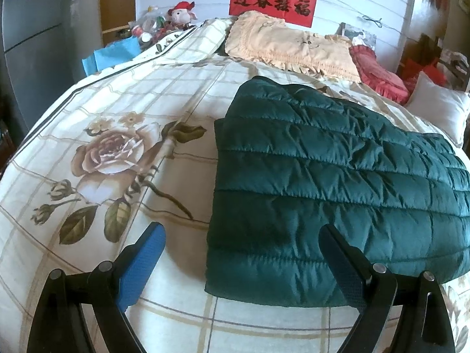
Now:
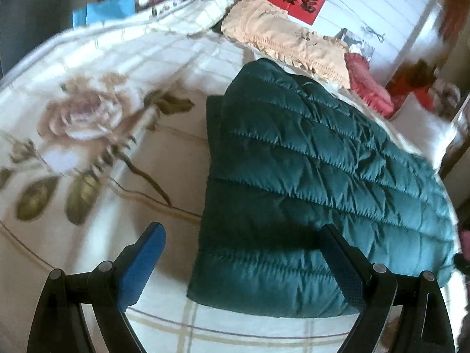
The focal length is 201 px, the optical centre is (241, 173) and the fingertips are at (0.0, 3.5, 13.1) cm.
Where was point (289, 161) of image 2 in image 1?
[279, 165]
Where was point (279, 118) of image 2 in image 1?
[269, 129]
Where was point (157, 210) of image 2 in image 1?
[181, 224]
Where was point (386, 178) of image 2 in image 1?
[384, 164]
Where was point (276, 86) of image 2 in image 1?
[267, 101]
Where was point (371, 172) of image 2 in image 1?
[367, 160]
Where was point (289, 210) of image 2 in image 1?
[280, 207]
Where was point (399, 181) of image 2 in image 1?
[401, 164]
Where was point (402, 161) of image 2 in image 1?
[404, 143]
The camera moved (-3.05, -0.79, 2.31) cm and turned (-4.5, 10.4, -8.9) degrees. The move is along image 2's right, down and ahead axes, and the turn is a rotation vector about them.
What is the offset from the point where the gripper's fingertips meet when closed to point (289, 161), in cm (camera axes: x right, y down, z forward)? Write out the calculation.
Match in image 1: (279, 165)
Lens distortion: small
With the camera's turn undone = (279, 165) rotated by (4.5, -10.4, 8.9) degrees = (244, 153)
Shift in x = 244 - 289 = -45 px
Pixels from centre = 244 - 241 = 3 px
Depth = (focal length · move right - pixels from centre · move ahead) / shift = (201 · (-3.05) - 3 · 2.31) / (-45) = (-613.05 - 6.93) / (-45) = -619.98 / (-45) = 13.8 cm
Right of the camera = (x - centre x) · depth / focal length = (289 - 241) · 13.8 / 201 = 3.3 cm
Down from the camera = (y - centre y) · depth / focal length = (161 - 173) · 13.8 / 201 = -0.8 cm
From the fingertips = (right, down, depth) - fingertips = (3.3, -0.8, 13.8) - (0.0, 3.5, 13.1) = (3.3, -4.3, 0.7) cm
Would the fingertips close on that exact spot? no
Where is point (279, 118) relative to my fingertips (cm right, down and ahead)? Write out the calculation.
Match in image 1: (269, 129)
Lens distortion: small
With the camera's turn undone = (269, 129) rotated by (4.5, -10.4, 8.9) degrees = (240, 115)
Shift in x = 240 - 279 = -39 px
Pixels from centre = 240 - 241 = -1 px
Depth = (focal length · move right - pixels from centre · move ahead) / shift = (201 · (-3.05) - (-1) · 2.31) / (-39) = (-613.05 - (-2.31)) / (-39) = -610.74 / (-39) = 15.7 cm
Right of the camera ≈ 3.1 cm
Down from the camera ≈ -4.5 cm
From the fingertips = (right, down, depth) - fingertips = (3.1, -4.5, 15.7) - (0.0, 3.5, 13.1) = (3.1, -8.0, 2.6) cm
Would the fingertips close on that exact spot? no
